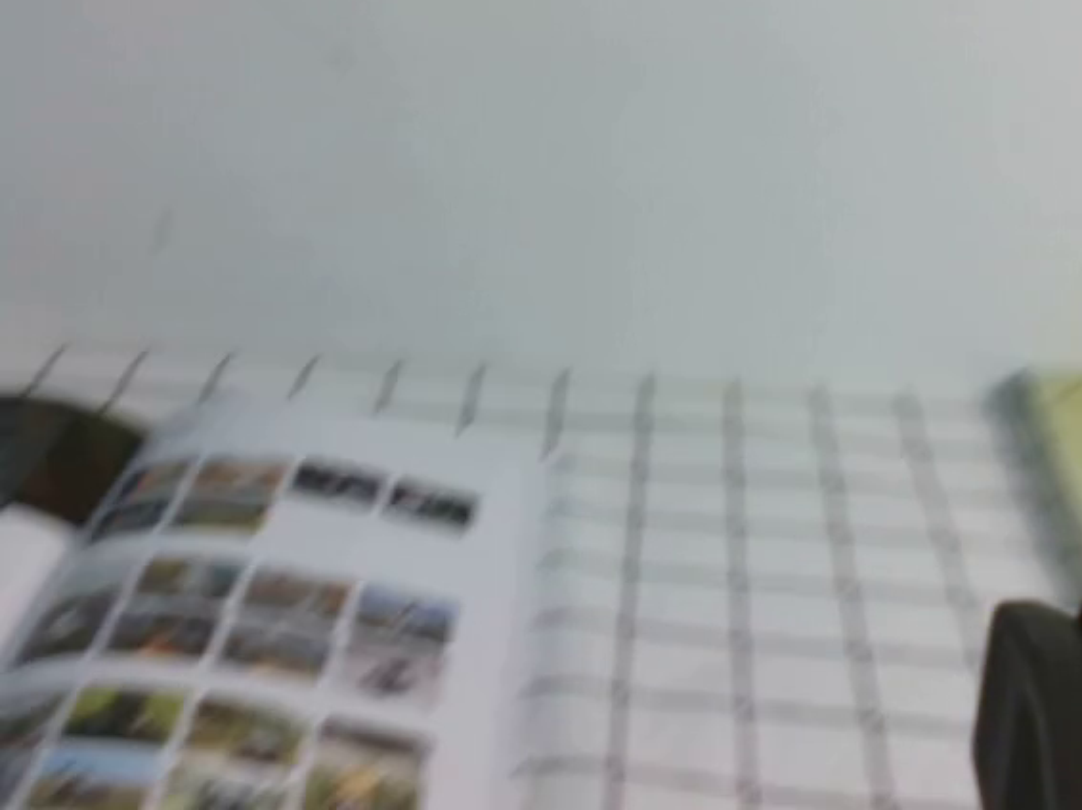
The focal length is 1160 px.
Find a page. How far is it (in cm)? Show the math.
Pixel: (278, 623)
Endpoints: (41, 603), (519, 619)
Size in pixels = √((519 - 41)² + (619 - 603)²) = 478 px
Actual size ≈ 19.6 cm
Depth = focal length × actual size / size in pixels = 1160 × 19.6 / 478 = 47.6 cm
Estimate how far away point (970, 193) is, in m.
0.592
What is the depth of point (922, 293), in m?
0.627
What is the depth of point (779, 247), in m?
0.616
